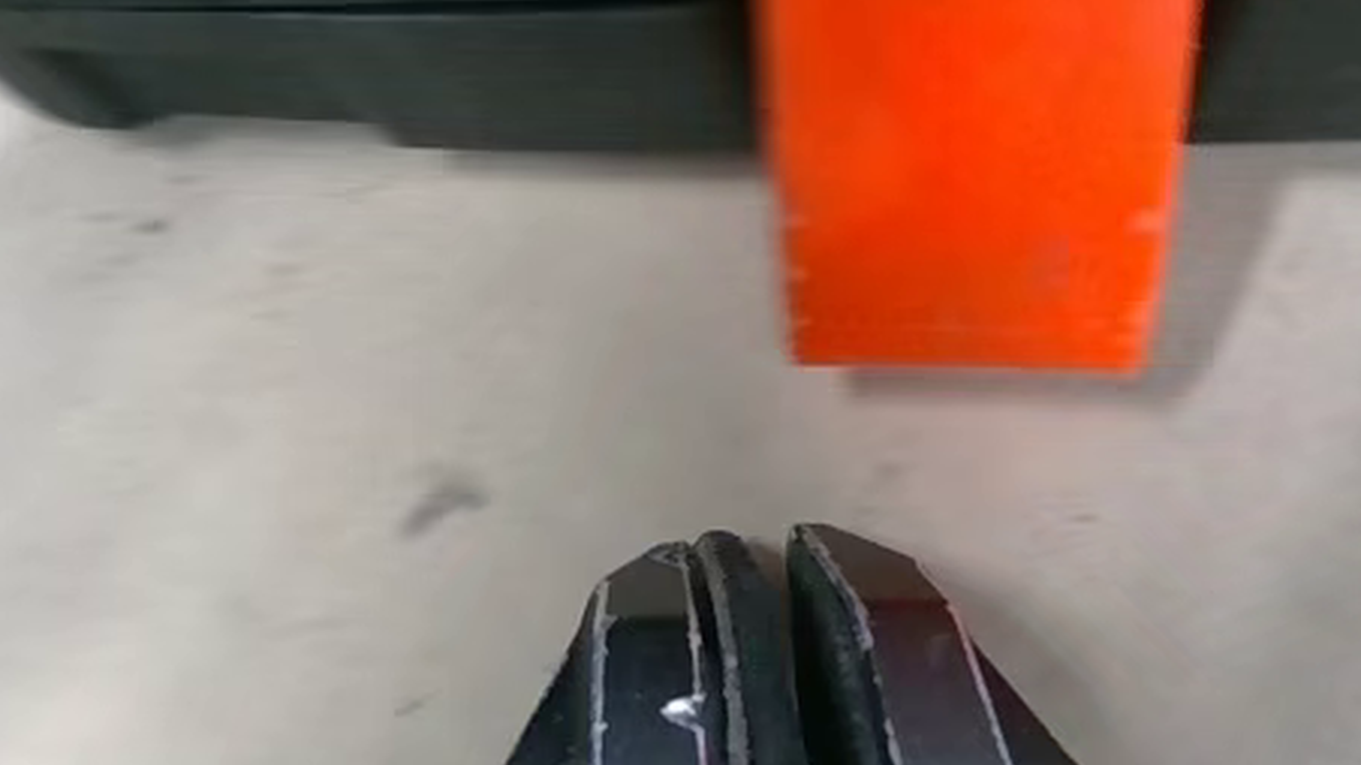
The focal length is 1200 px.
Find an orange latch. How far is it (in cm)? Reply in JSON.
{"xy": [980, 46], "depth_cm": 7.4}
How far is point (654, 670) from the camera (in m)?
0.071
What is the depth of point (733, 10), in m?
0.084
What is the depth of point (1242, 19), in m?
0.079
